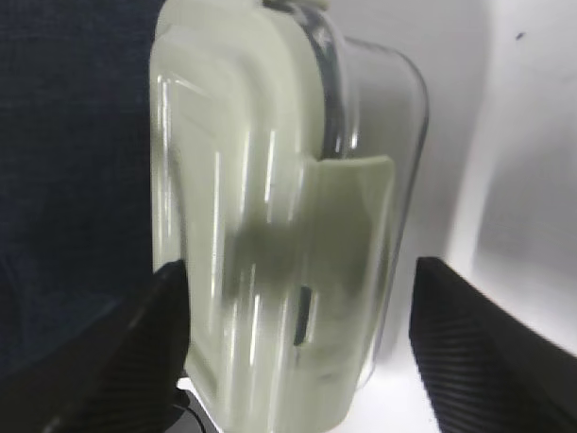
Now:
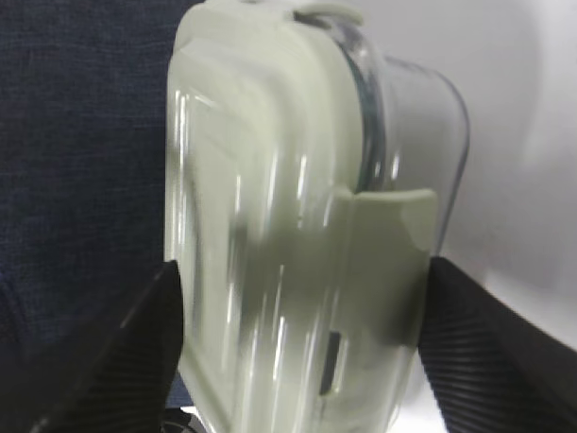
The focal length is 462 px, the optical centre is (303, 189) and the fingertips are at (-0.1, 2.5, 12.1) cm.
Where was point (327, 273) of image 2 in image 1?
[299, 233]
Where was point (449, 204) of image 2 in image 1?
[412, 173]
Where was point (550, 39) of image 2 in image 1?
[492, 20]
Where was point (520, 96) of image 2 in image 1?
[470, 72]
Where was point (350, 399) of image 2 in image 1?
[323, 347]
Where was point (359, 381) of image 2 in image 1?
[330, 331]
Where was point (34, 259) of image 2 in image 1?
[29, 240]
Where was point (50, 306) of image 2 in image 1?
[47, 283]
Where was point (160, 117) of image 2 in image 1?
[143, 102]
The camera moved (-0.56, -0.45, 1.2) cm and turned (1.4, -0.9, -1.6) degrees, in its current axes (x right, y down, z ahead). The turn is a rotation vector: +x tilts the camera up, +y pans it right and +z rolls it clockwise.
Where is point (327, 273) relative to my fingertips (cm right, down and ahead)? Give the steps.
In image 1: (299, 233)
Lens distortion: small
Corrected for the turn = (299, 233) rotated by (-1.4, 0.9, 1.6) degrees = (305, 244)
Parallax in y = 244 - 273 = -29 px
Pixels from centre = 244 - 189 = 55 px
Depth = (focal length * move down - pixels from centre * move ahead) / parallax = (462 * (-0.45) - 55 * 1.2) / (-29) = (-207.9 - 66) / (-29) = -273.9 / (-29) = 9.4 cm
Right of the camera = (x - centre x) * depth / focal length = (327 - 303) * 9.4 / 462 = 0.5 cm
Down from the camera = (y - centre y) * depth / focal length = (273 - 189) * 9.4 / 462 = 1.7 cm
Offset = (right, down, depth) - fingertips = (0.5, 1.7, 9.4) - (-0.1, 2.5, 12.1) = (0.6, -0.8, -2.7) cm
Would the fingertips close on that exact spot? no
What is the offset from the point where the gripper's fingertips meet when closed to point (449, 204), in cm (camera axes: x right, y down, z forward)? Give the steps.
In image 1: (412, 173)
Lens distortion: small
Corrected for the turn = (412, 173) rotated by (-1.4, 0.9, 1.6) degrees = (420, 187)
Parallax in x = 420 - 449 = -29 px
Pixels from centre = 420 - 303 = 117 px
Depth = (focal length * move right - pixels from centre * move ahead) / parallax = (462 * (-0.56) - 117 * 1.2) / (-29) = (-258.72 - 140.4) / (-29) = -399.12 / (-29) = 13.8 cm
Right of the camera = (x - centre x) * depth / focal length = (449 - 303) * 13.8 / 462 = 4.4 cm
Down from the camera = (y - centre y) * depth / focal length = (204 - 189) * 13.8 / 462 = 0.4 cm
Offset = (right, down, depth) - fingertips = (4.4, 0.4, 13.8) - (-0.1, 2.5, 12.1) = (4.5, -2.1, 1.7) cm
Would the fingertips close on that exact spot? no
